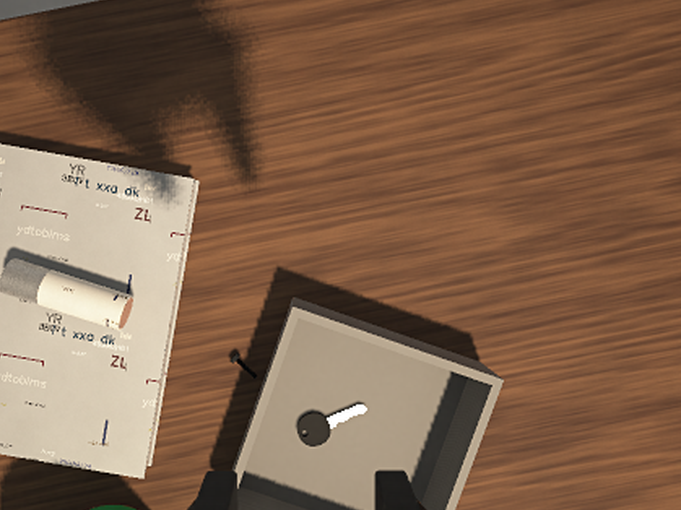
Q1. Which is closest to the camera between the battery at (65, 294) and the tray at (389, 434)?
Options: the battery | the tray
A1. the battery

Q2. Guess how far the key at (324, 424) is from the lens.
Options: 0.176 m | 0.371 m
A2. 0.371 m

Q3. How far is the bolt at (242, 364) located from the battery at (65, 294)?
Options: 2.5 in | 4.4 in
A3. 4.4 in

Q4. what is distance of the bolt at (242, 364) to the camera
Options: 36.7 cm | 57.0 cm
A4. 36.7 cm

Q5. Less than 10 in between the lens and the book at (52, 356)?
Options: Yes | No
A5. No

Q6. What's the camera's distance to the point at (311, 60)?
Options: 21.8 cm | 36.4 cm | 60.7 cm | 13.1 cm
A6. 36.4 cm

